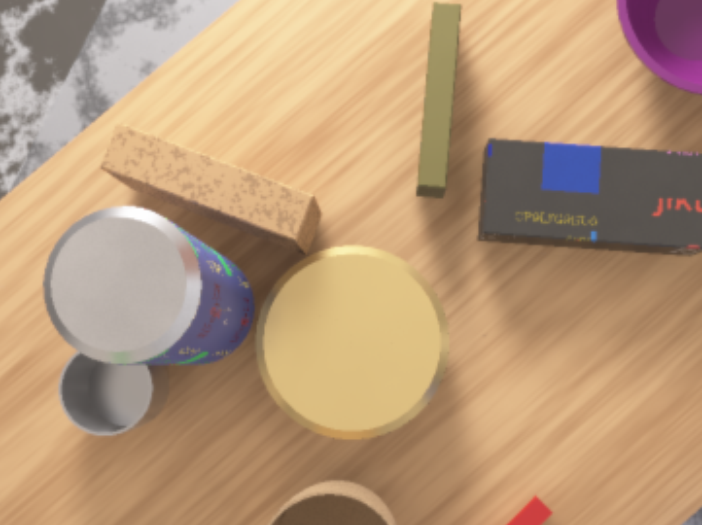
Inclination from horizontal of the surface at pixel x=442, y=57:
0°
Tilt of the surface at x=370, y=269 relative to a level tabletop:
0°
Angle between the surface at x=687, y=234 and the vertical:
90°
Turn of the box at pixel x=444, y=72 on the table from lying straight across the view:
85°
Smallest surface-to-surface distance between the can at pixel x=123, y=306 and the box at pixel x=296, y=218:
15 mm
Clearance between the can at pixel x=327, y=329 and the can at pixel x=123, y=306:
6 mm
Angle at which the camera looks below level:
83°
